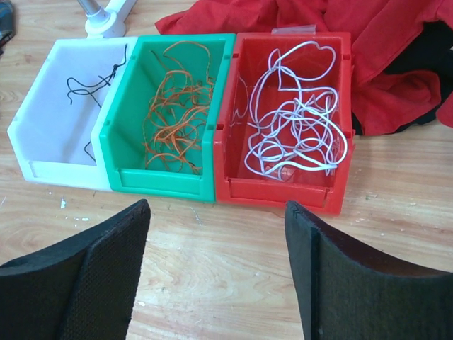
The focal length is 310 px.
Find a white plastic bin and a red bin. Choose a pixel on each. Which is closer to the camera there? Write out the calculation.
White plastic bin: at (52, 131), depth ≈ 38.7 cm
Red bin: at (315, 188), depth ≈ 27.7 cm
Depths: 27.7 < 38.7
Answer: red bin
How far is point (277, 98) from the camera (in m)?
0.358
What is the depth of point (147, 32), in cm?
48.7
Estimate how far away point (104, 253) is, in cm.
9.3
